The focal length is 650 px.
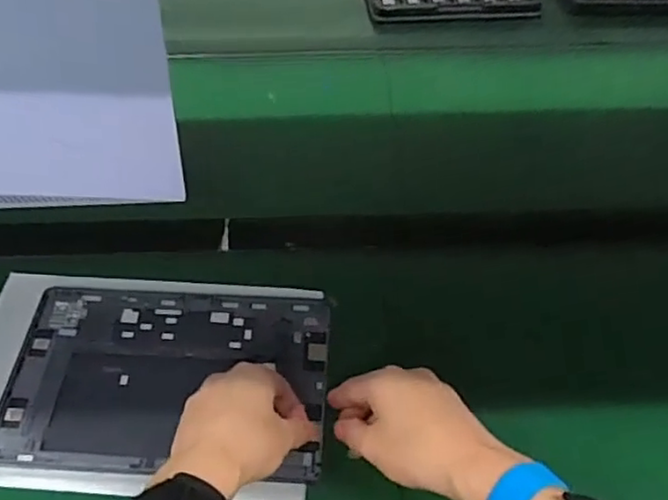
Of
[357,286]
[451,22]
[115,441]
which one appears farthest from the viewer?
[451,22]

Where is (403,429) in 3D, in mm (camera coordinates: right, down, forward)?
(42, 111, 389)

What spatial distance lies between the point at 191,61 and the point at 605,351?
2.379ft

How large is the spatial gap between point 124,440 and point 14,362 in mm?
121

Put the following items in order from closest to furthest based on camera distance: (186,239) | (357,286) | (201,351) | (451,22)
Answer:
(201,351)
(186,239)
(357,286)
(451,22)

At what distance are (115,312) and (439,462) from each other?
1.059 ft

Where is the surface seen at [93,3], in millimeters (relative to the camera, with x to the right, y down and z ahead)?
(-165, -166, 455)

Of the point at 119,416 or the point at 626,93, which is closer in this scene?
the point at 119,416

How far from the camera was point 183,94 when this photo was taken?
76.4cm

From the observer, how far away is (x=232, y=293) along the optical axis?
57.3cm

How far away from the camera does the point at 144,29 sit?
464 mm

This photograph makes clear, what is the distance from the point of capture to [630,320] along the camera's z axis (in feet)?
3.205

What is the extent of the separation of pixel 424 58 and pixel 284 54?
0.577 feet

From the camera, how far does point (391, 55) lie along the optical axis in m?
0.845

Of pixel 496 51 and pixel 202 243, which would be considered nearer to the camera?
pixel 202 243

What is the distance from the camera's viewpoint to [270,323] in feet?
1.805

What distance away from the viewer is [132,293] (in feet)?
1.862

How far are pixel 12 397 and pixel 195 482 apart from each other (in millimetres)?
248

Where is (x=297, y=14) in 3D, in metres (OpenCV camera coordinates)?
(-0.052, -0.309, 0.898)

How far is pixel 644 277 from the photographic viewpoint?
3.160 feet

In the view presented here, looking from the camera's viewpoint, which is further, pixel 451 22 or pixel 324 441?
pixel 451 22

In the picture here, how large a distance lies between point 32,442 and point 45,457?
18 mm

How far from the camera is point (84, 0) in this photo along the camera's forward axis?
453mm
